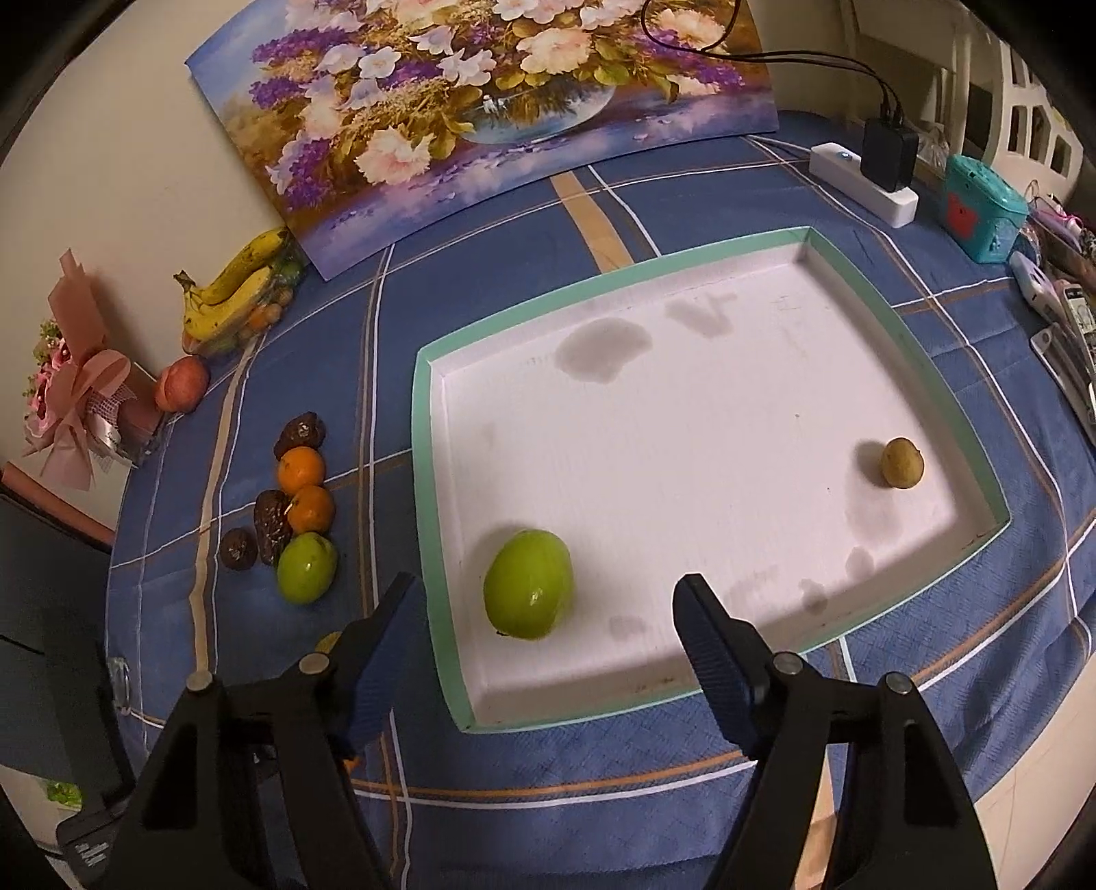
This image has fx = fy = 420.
Prompt: Looking from the camera, where would a wedge on the flower painting at (390, 159) stop it from drifting sideways into the small tan fruit at (899, 465), right or left?
Response: right

Prompt: If a fog effect that thickens with distance were added to this image, which of the small tan fruit at (899, 465) or the flower painting at (390, 159) would stay more clearly visible?
Response: the small tan fruit

Prompt: If this photo were flipped left-to-right, would the small tan fruit at (899, 465) be to the right or left of the flower painting at (390, 159)?
Response: left

